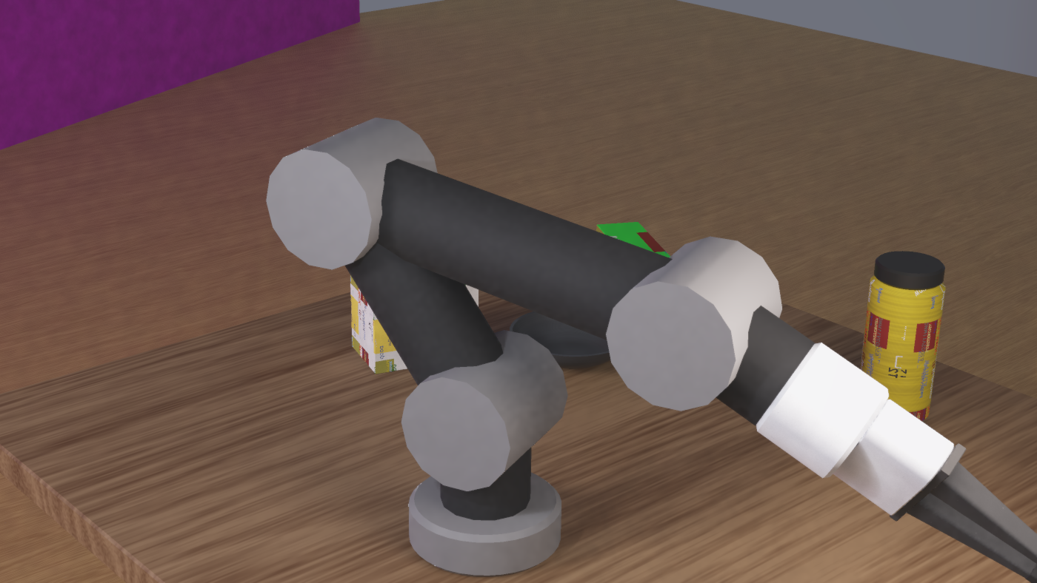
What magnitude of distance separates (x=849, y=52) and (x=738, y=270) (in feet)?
17.886

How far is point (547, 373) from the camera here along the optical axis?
109.5cm

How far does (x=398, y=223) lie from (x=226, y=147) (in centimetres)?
389.7

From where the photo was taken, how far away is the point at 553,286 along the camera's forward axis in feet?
3.248

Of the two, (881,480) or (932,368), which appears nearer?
(881,480)

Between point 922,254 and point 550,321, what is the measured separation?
36.7 centimetres

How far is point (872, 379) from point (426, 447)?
0.316m

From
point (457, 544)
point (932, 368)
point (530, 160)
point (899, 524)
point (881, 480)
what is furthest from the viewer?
point (530, 160)

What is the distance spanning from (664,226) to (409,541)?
3.116 meters

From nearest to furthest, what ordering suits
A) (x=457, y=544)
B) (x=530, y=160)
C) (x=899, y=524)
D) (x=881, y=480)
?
(x=881, y=480), (x=457, y=544), (x=899, y=524), (x=530, y=160)

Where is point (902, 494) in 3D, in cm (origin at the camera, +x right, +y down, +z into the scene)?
(24.0, 12.7, 94.6)

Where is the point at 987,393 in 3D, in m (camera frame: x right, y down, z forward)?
(0.428, 0.093, 1.384)

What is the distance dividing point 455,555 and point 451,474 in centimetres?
6.0

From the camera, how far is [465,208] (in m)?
1.021

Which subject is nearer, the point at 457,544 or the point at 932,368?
the point at 457,544

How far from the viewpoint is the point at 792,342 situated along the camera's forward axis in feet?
3.122

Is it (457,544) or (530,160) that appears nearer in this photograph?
(457,544)

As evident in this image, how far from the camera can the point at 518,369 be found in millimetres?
1074

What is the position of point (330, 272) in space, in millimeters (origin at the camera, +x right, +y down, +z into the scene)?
(-473, -48, 3818)

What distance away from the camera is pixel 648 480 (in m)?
1.222

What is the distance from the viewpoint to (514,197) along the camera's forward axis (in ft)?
14.433

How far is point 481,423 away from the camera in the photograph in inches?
41.03

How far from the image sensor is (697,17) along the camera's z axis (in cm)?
681.0
